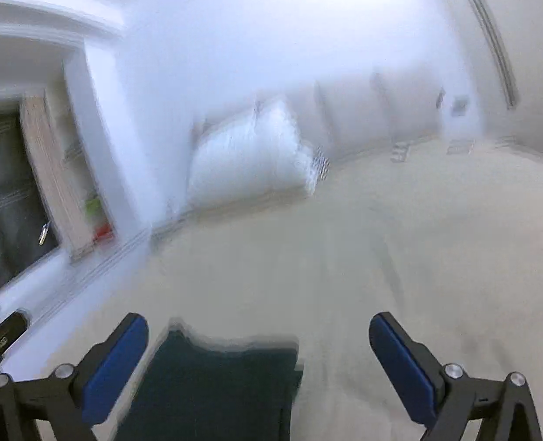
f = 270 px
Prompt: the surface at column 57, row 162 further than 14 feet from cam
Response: No

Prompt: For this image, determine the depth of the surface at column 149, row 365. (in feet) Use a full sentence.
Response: The camera depth at the surface at column 149, row 365 is 1.2 feet.

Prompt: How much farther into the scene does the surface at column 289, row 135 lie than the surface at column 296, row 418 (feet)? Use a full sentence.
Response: In this image, the surface at column 289, row 135 is behind the surface at column 296, row 418 by roughly 3.3 feet.

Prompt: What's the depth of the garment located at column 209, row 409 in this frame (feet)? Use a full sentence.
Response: The camera is separated from the garment located at column 209, row 409 by 0.9 feet.

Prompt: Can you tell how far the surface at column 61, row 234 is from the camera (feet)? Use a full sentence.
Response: In this image, the depth of the surface at column 61, row 234 is roughly 5.7 feet.

